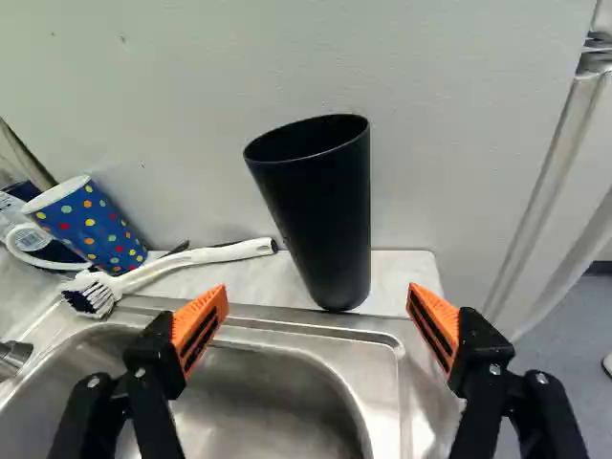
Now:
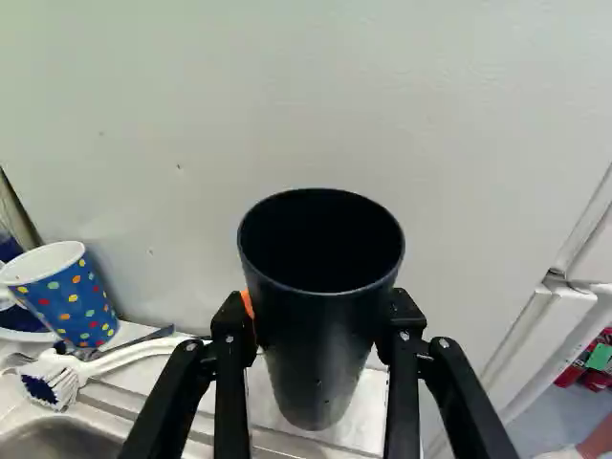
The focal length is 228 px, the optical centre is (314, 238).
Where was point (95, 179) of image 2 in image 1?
[69, 93]
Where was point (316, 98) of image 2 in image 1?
out of view
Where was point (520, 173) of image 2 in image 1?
out of view
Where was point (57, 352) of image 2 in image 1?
[90, 271]
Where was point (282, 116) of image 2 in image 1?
out of view
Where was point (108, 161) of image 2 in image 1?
[71, 65]
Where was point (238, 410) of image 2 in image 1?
on the gripper
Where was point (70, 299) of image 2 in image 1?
[87, 223]
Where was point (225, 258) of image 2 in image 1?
[206, 147]
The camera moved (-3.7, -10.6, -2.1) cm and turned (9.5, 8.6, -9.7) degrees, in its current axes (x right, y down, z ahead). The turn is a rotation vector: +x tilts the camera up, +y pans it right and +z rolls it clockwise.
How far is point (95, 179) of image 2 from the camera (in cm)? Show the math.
In image 1: (69, 93)
Lens distortion: too large to triangulate
Depth ~ 25.4 cm
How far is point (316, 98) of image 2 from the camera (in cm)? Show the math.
In image 1: out of view, so can't triangulate
Depth ~ 17.1 cm
